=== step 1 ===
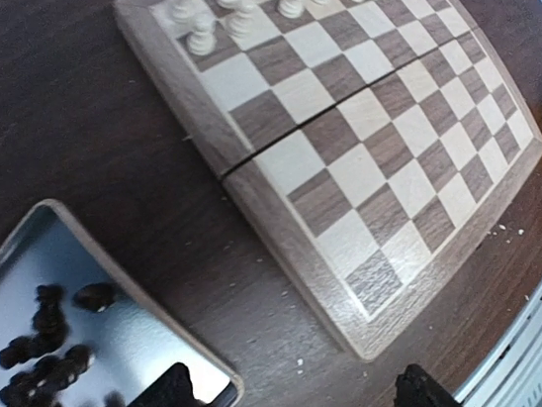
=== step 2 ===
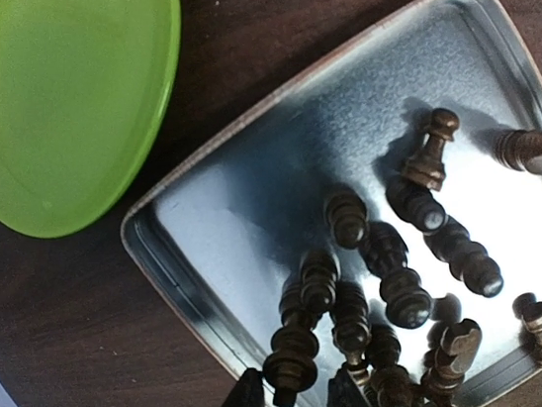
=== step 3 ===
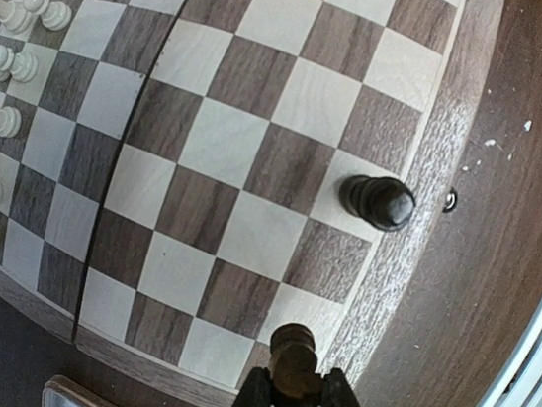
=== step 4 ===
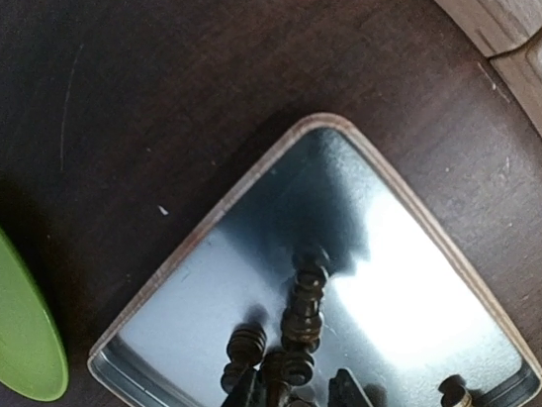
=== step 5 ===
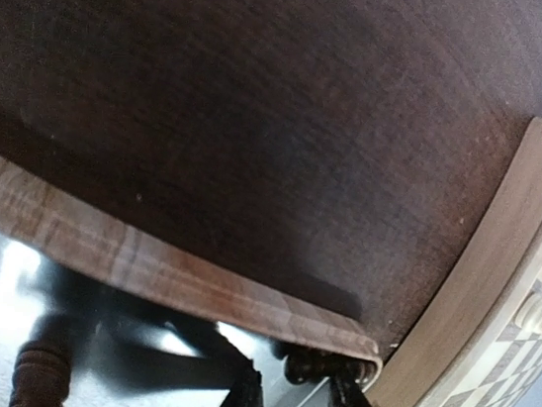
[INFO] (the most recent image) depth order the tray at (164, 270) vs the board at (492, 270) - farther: board
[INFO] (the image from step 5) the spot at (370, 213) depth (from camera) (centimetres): 8.4
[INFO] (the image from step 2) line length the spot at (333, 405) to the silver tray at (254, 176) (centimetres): 8.1
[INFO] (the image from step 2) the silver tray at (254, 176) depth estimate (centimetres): 12.2
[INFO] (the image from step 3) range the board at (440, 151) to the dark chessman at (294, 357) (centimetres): 10.4
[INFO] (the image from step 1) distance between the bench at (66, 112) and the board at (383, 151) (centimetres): 20.9
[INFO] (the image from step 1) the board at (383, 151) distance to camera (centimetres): 20.4
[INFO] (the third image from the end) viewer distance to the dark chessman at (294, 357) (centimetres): 9.5
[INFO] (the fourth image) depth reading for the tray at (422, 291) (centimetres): 11.7
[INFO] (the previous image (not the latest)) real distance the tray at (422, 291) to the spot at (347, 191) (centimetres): 5.1
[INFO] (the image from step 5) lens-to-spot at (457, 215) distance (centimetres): 9.9
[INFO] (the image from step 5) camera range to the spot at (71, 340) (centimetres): 6.7
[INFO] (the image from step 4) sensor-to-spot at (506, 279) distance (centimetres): 11.1
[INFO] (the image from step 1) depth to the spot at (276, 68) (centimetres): 19.4
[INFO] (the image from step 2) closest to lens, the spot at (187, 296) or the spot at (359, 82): spot at (359, 82)
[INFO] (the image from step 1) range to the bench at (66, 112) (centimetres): 18.6
